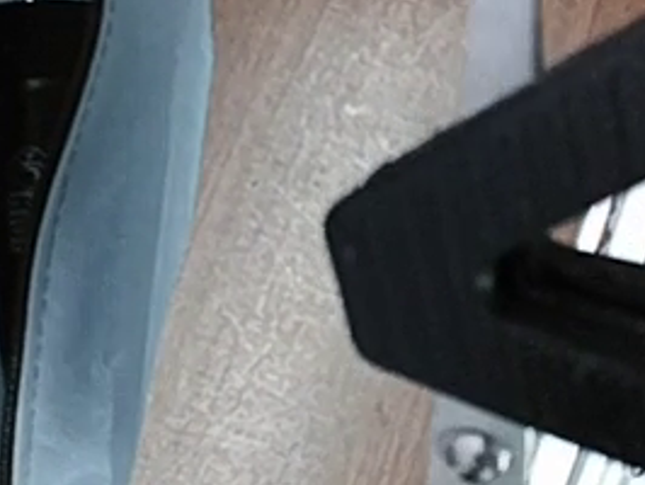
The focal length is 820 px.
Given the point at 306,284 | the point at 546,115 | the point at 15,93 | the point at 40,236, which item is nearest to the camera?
the point at 546,115

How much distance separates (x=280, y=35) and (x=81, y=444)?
0.520 ft

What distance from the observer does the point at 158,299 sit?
0.588 ft

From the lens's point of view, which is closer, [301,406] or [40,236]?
[40,236]

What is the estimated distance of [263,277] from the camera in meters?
0.271

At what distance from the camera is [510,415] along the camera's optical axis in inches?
2.47

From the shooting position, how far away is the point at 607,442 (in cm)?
5.8

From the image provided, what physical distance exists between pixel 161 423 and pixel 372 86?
0.134m

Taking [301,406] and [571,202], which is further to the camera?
[301,406]

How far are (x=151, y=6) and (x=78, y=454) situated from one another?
0.288 feet

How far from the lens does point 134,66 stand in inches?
5.76

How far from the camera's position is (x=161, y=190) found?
163 mm

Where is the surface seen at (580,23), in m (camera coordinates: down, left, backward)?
(-0.091, -0.104, -0.315)

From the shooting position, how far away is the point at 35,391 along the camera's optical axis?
5.81 inches

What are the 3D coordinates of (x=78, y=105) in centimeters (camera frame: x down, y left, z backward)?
(-2.4, 4.3, -14.0)

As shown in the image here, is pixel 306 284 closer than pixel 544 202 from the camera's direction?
No

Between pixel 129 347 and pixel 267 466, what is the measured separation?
0.421 feet

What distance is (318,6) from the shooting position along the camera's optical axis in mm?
271

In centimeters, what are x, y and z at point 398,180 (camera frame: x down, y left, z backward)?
(-0.5, -0.6, -6.3)

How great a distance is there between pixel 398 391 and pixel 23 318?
0.176 meters

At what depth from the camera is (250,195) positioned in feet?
0.876

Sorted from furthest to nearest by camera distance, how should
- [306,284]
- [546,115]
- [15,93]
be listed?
[306,284]
[15,93]
[546,115]
